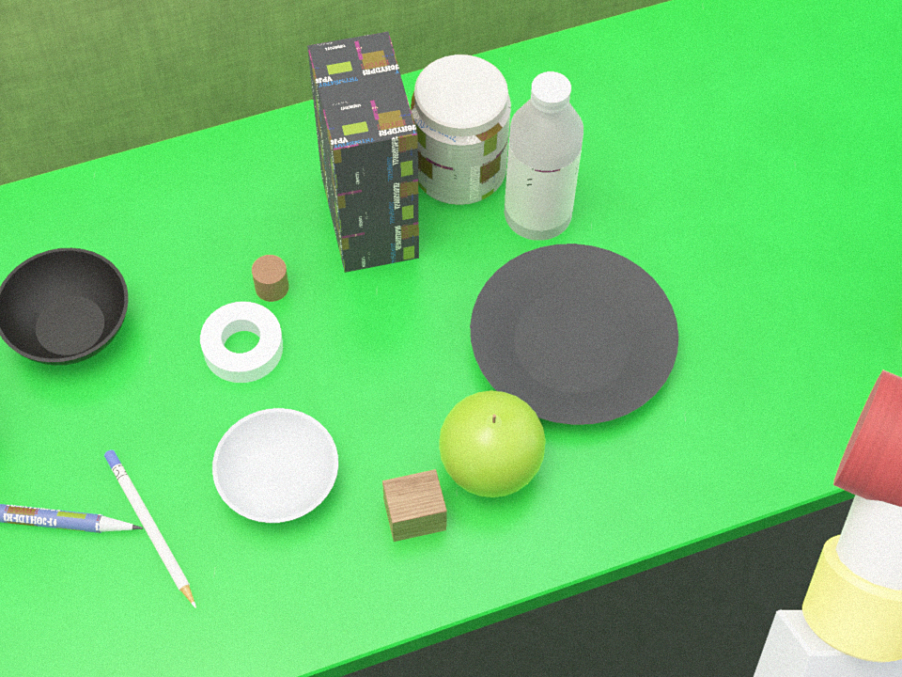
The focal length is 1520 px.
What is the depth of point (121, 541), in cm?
115.4
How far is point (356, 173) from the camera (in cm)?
115.8
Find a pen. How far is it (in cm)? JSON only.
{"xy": [149, 525], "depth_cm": 115.1}
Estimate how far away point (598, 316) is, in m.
1.25
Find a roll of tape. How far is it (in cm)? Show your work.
Location: (236, 322)
Edge pixels: (202, 352), (280, 332)
Span in pixels = √((280 - 202)² + (352 - 332)²) = 81 px
Actual span ≈ 6.4 cm
Depth = focal length × actual span / span in pixels = 1520 × 6.4 / 81 = 120.1 cm
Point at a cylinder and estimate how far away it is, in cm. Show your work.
Location: (270, 277)
Edge pixels: (266, 255), (274, 301)
Span in pixels = √((274 - 266)² + (301 - 255)²) = 47 px
Actual span ≈ 3.9 cm
Depth = focal length × actual span / span in pixels = 1520 × 3.9 / 47 = 126.1 cm
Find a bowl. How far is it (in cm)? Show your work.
Location: (275, 465)
Edge pixels: (212, 465), (337, 465)
Span in pixels = 337 - 212 = 125 px
Actual span ≈ 9.5 cm
Depth = focal length × actual span / span in pixels = 1520 × 9.5 / 125 = 115.5 cm
